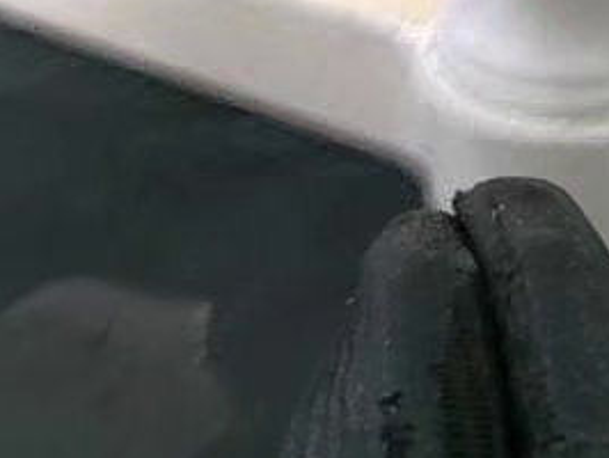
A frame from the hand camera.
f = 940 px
Prompt: What's the z-distance of the socket seen at (573, 117) from the camera?
Response: 0.141 meters

Prompt: I need to know which of point (58, 175) and point (530, 287) is farther from the camera.
Response: point (58, 175)

Prompt: How far does point (372, 390) lie from the point of view of this shot?
Response: 0.066 meters

Prompt: Need the farther of point (301, 95) and point (548, 351) from the camera.
Response: point (301, 95)

